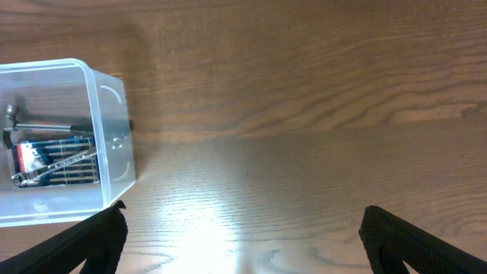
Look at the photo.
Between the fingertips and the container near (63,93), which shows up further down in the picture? The fingertips are further down in the picture.
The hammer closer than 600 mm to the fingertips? Yes
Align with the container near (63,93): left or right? Left, that's it.
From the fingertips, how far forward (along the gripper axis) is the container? Around 291 mm forward.
